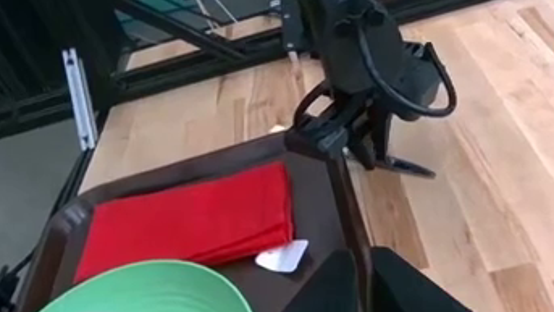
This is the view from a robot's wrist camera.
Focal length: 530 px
Question: Which is the far one, the point at column 496, row 28 or the point at column 430, row 125? Reply in plain English.
Answer: The point at column 496, row 28, I'd say.

Question: Relative to the point at column 464, row 285, how far back does the point at column 81, row 191 sit? Reply in plain English.
Answer: 277 mm farther.

Question: The point at column 204, row 139 — depth? Reply in plain English.
Answer: 702 mm.

Question: Find the depth of the point at column 533, row 157. Reply in plain English.
Answer: Roughly 501 mm.

Question: How far is the point at column 328, row 70 from me, looking through this camera? Reply in plain English.
Answer: Somewhere near 408 mm.

